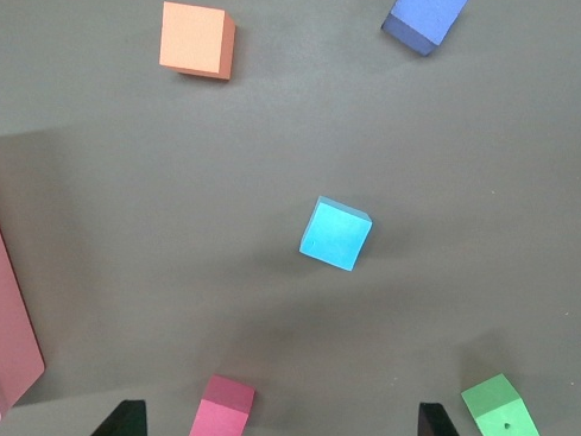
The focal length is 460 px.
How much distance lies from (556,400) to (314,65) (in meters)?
0.526

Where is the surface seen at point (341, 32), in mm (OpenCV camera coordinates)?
(57, -205, 516)

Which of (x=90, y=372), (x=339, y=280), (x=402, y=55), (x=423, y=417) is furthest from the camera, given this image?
(x=90, y=372)

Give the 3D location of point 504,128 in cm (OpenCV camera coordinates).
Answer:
(24.7, -10.3, 52.2)

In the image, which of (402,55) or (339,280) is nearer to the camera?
(402,55)

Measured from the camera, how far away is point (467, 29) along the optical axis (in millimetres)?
507

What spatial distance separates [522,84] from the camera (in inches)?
20.21

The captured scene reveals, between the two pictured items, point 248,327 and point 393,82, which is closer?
point 393,82

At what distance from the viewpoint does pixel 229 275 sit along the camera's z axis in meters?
0.571

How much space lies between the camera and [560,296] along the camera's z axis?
1.810 feet

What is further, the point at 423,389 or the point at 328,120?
the point at 423,389

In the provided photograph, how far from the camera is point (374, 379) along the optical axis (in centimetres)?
58.4

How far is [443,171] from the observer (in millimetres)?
535

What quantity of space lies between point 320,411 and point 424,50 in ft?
1.509

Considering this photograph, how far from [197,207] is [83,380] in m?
0.282

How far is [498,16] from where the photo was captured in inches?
19.82

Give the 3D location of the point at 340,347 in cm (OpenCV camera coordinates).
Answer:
(6.4, 16.6, 57.9)

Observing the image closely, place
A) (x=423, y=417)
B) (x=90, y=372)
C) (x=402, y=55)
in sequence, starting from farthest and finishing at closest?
(x=90, y=372) → (x=402, y=55) → (x=423, y=417)

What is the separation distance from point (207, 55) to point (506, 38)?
32.7 cm

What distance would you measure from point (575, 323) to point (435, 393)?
19.9cm

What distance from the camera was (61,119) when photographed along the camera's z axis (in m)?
0.549

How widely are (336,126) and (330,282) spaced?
18.7cm

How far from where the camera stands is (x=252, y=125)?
53.8 centimetres
